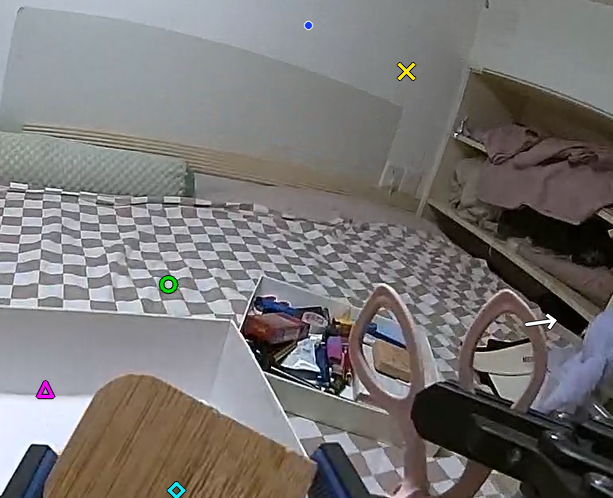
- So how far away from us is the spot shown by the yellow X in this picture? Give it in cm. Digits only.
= 150.5
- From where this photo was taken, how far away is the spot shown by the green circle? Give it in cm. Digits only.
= 78.3
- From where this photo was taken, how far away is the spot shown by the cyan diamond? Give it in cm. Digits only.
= 9.2
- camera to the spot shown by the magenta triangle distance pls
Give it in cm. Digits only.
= 45.5
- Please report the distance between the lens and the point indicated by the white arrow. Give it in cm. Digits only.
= 130.1
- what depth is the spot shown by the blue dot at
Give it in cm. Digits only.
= 128.6
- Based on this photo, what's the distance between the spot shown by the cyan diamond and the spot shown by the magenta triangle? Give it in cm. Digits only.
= 45.2
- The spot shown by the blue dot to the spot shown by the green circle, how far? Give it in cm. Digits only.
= 89.0
